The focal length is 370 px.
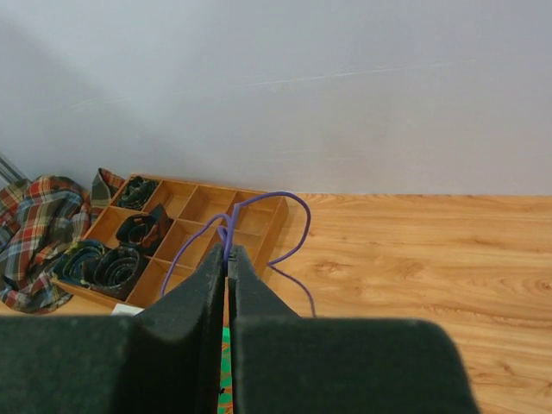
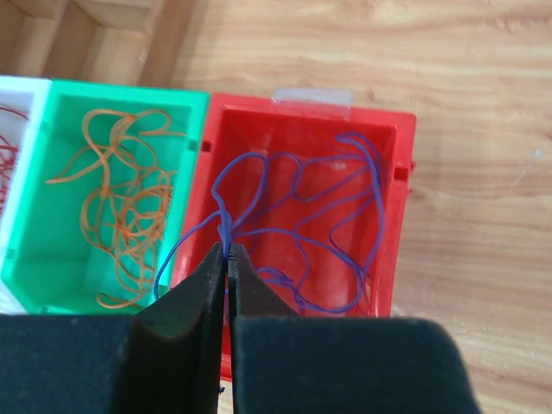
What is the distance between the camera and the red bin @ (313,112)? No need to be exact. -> 214 mm.
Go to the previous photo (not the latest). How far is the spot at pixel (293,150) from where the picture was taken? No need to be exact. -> 612 mm.
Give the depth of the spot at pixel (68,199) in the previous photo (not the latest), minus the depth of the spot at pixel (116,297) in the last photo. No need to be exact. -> 478 mm.
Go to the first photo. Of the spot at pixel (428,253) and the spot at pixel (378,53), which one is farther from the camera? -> The spot at pixel (428,253).
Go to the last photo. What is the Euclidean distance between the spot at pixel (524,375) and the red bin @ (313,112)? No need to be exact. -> 213 mm.
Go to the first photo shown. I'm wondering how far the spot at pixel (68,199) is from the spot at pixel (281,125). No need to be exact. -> 506 mm.
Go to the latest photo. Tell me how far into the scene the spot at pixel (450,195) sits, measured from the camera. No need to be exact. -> 271 mm.
